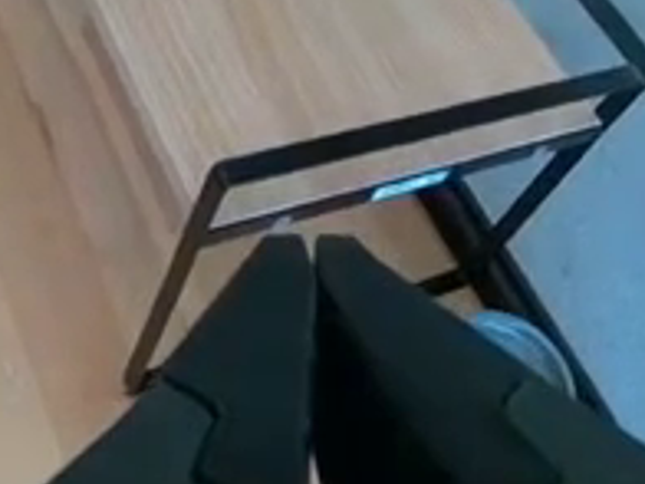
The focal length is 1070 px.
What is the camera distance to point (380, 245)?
1.958 ft

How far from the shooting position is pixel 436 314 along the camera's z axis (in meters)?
0.088

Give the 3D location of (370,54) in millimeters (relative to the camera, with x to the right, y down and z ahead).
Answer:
(20, -82, 459)

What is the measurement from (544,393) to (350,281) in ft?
0.074

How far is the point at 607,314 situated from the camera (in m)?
1.770

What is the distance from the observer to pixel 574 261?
71.02 inches

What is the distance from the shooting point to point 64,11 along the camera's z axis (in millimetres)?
605

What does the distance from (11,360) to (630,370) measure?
1384 mm

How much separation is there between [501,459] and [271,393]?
15 millimetres

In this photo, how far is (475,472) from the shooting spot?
0.064 m

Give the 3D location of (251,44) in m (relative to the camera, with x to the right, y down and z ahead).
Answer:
(-0.030, -0.083, 0.439)

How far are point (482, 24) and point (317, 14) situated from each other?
0.082 metres

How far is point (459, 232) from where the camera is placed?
60.6 centimetres

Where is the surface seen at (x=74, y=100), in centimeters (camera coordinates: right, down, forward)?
(-13.9, -7.9, 57.5)

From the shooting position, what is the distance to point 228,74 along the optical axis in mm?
426

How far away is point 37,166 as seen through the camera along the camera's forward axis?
54.7 cm
